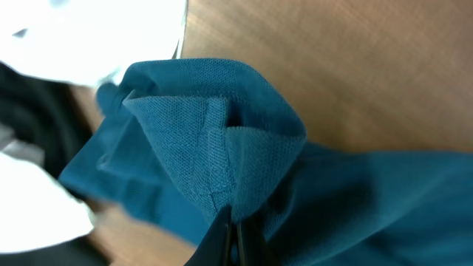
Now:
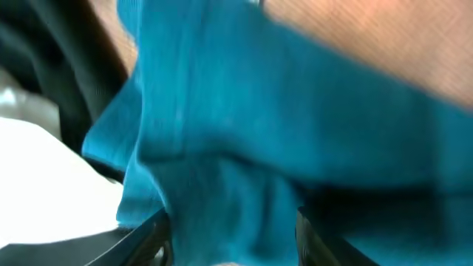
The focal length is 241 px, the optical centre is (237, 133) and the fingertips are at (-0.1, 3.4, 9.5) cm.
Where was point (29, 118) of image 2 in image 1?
[26, 158]
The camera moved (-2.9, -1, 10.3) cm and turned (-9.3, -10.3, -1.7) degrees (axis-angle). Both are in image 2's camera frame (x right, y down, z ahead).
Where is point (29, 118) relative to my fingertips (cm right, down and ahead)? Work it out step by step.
Same point in image 1: (26, 158)
Lens distortion: small
With the camera's turn undone = (26, 158) rotated by (9.3, 10.3, 1.7) degrees = (93, 113)
Disparity in x = 93 - 29 = 64 px
Pixels from centre = 93 - 237 = -144 px
Depth = (focal length * move right - pixels from centre * move ahead) / disparity = (241 * (-2.9) - (-144) * 10.3) / 64 = (-698.9 - (-1483.2)) / 64 = 784.3 / 64 = 12.3 cm
Right of the camera ~ -10.8 cm
Down from the camera ~ -0.8 cm
From the fingertips = (right, down, depth) - fingertips = (-10.8, -0.8, 12.3) - (-0.1, 3.4, 9.5) = (-10.7, -4.2, 2.8) cm
Is that point where the fingertips would close? no
